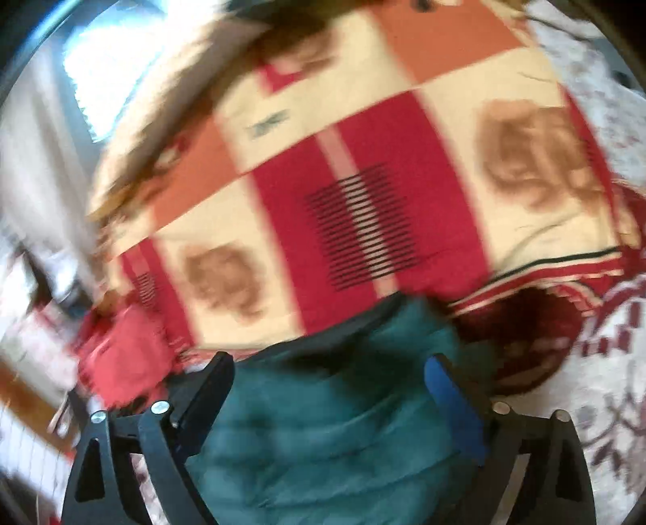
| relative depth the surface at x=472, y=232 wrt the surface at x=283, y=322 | -140 mm |
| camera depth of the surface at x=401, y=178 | 270 mm |
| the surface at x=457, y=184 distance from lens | 245 mm |
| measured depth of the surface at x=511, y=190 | 210 mm |
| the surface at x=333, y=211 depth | 314 mm |
